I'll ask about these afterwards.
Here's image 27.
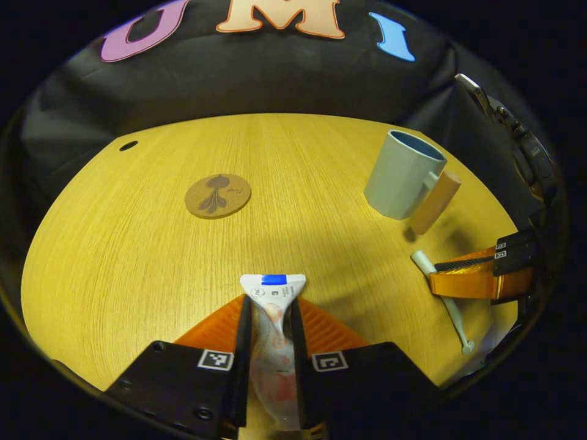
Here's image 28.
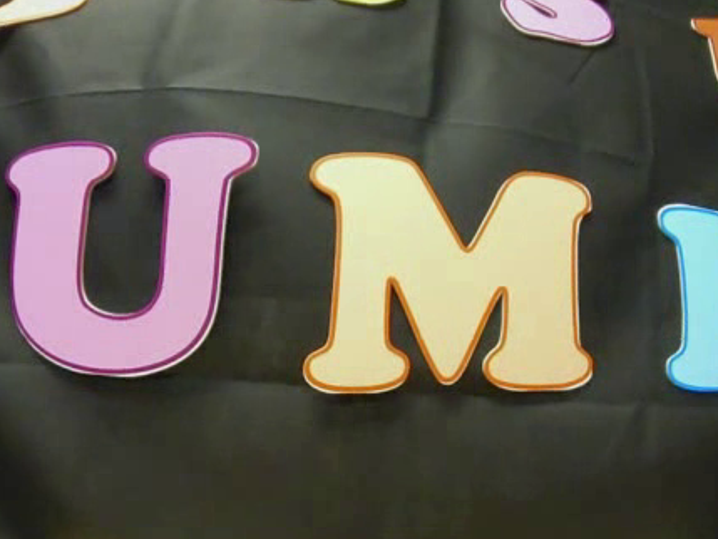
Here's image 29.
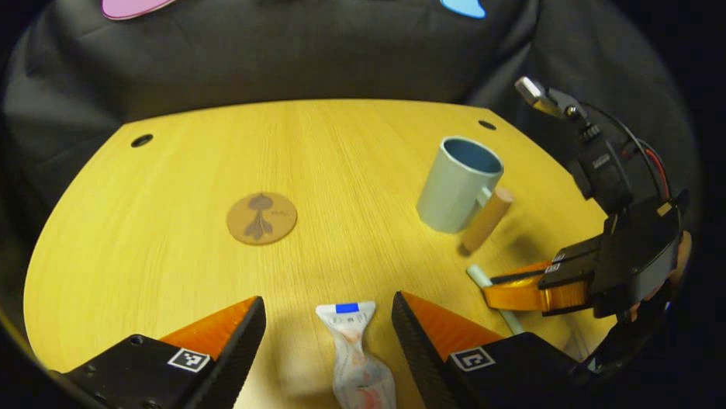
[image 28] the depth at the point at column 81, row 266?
57.1 cm

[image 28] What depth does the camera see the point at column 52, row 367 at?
54.9 cm

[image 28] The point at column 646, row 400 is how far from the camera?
60.9 cm

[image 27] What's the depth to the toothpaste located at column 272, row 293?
13.7 cm

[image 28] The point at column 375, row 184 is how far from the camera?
63.0 cm

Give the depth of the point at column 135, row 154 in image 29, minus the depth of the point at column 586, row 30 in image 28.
-42.9 cm

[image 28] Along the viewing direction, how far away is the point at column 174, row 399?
57.0 cm

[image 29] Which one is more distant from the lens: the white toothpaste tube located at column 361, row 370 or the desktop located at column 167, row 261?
the desktop

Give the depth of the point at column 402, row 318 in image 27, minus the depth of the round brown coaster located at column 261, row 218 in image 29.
-13.0 cm

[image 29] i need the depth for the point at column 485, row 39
52.3 cm

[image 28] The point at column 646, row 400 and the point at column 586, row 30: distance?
67.2 cm

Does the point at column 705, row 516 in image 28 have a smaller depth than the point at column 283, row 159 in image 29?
nope

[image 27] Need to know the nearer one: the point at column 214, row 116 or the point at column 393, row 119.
the point at column 214, row 116

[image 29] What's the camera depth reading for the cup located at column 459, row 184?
23.9 cm

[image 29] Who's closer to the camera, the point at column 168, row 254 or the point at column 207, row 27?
the point at column 168, row 254

